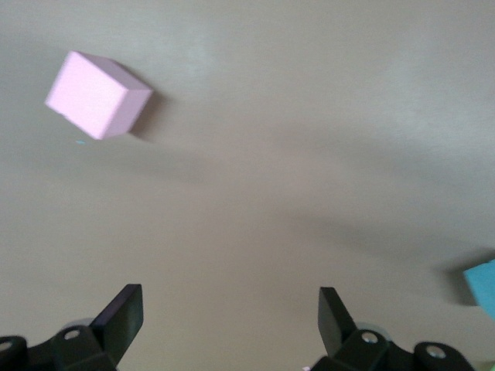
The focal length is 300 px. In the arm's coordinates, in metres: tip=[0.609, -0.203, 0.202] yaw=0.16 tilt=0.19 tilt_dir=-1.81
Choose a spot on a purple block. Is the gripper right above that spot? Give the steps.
Purple block: pixel (93, 92)
Spot straight below the gripper: (253, 195)
Error right in the image ≈ -0.143 m
Error up in the image ≈ 0.120 m
Image right, in the arm's axes = (cos(yaw), sin(yaw)) = (cos(0.16), sin(0.16)) = (0.987, 0.159)
Image up, in the arm's axes = (-sin(yaw), cos(yaw)) = (-0.159, 0.987)
Move = error right × image right + error up × image up = -0.143 × (0.987, 0.159) + 0.120 × (-0.159, 0.987) = (-0.160, 0.096) m
Target = tip + move = (0.609, -0.203) + (-0.160, 0.096) = (0.449, -0.107) m
Distance to move = √((-0.160)² + 0.096²) = 0.187 m
Lined up (within 0.02 m)? 0.187 ≥ 0.02, so no
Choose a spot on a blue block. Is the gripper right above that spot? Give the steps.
Blue block: pixel (480, 277)
Spot straight below the gripper: (253, 195)
Error right in the image ≈ 0.270 m
Error up in the image ≈ -0.096 m
Image right, in the arm's axes = (cos(yaw), sin(yaw)) = (cos(0.16), sin(0.16)) = (0.987, 0.159)
Image up, in the arm's axes = (-sin(yaw), cos(yaw)) = (-0.159, 0.987)
Move = error right × image right + error up × image up = 0.270 × (0.987, 0.159) + (-0.096) × (-0.159, 0.987) = (0.282, -0.052) m
Target = tip + move = (0.609, -0.203) + (0.282, -0.052) = (0.891, -0.255) m
Distance to move = √(0.282² + (-0.052)²) = 0.287 m
Lined up (within 0.02 m)? 0.287 ≥ 0.02, so no
